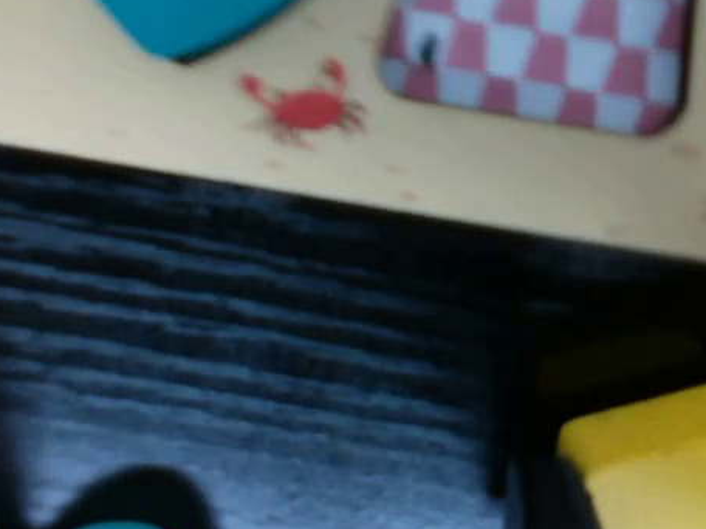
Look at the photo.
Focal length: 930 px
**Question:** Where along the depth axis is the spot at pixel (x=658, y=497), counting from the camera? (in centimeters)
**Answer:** Approx. 9 cm

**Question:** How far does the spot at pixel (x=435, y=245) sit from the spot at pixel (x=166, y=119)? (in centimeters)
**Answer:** Approx. 3 cm

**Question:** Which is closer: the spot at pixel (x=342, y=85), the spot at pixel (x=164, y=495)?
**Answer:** The spot at pixel (x=342, y=85)

